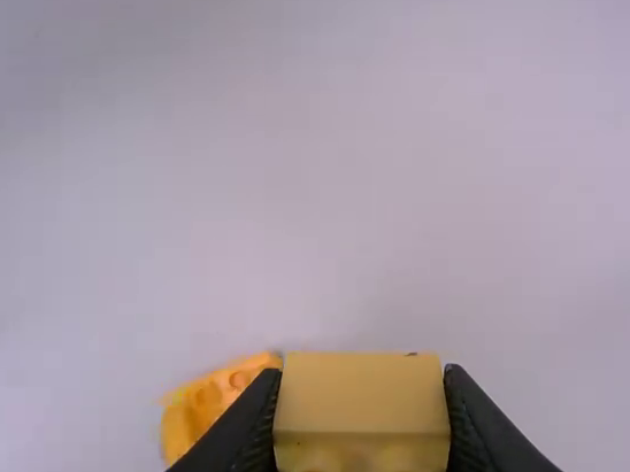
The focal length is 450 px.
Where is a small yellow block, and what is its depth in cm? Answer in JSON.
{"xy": [362, 428], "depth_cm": 8.0}
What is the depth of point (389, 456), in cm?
8.0
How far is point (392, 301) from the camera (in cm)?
22.0
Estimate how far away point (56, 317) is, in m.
0.22
